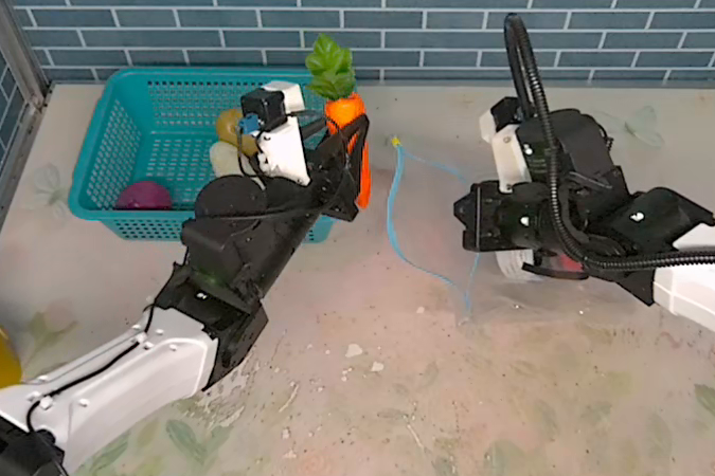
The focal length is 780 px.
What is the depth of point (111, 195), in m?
1.040
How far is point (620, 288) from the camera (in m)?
0.616
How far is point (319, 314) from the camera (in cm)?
97.6
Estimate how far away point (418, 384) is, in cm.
92.3
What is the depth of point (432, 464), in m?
0.864
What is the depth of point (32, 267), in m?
1.042
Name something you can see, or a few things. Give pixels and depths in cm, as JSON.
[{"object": "purple toy eggplant", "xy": [144, 196], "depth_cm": 102.4}]
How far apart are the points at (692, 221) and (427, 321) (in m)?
0.454
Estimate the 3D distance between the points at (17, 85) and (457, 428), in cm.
85.3
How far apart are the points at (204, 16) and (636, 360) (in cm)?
76.3
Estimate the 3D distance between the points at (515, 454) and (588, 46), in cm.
63.6
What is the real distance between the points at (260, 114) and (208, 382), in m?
0.223
